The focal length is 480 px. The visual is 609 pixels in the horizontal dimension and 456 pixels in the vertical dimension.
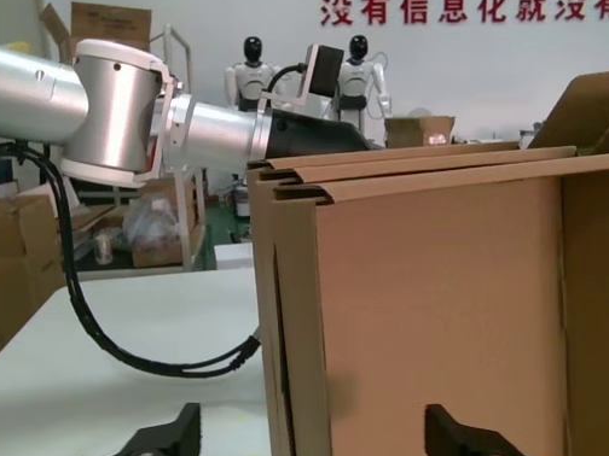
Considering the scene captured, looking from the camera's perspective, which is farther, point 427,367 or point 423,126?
point 423,126

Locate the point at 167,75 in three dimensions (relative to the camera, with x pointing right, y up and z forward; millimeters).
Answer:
(-119, 132, 406)

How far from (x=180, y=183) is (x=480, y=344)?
161.8 cm

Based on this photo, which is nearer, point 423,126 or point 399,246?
point 399,246

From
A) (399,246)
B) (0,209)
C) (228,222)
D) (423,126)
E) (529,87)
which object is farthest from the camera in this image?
(529,87)

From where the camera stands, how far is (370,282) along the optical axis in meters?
0.231

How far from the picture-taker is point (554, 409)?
273 mm

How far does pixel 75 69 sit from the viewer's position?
0.394m

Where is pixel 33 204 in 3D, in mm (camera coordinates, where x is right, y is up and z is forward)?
(-905, 79, 1527)

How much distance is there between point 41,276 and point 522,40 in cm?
411.3

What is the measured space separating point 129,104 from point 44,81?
0.069 m

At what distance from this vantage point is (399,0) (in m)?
3.909

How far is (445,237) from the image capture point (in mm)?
243

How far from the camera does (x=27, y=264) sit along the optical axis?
1.470 meters

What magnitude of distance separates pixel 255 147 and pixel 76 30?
1.550 m

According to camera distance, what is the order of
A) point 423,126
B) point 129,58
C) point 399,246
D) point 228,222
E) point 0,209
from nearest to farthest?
point 399,246
point 129,58
point 0,209
point 423,126
point 228,222

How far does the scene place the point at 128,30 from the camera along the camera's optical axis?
5.563ft

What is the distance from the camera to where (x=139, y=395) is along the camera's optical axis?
47.3 centimetres

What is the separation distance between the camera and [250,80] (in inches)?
144.89

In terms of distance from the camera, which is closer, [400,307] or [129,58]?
[400,307]

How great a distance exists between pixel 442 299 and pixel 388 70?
160.75 inches

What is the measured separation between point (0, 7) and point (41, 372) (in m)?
3.323

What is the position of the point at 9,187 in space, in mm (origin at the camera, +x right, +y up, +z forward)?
(-1242, 171, 1918)
